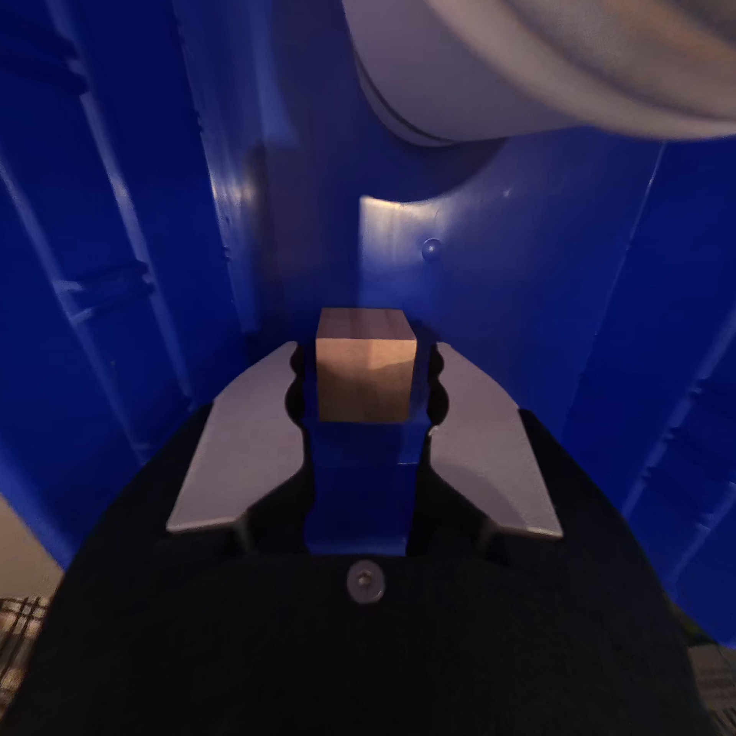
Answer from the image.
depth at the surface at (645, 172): 129 millimeters
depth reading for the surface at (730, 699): 1517 millimeters
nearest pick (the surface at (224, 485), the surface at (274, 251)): the surface at (224, 485)
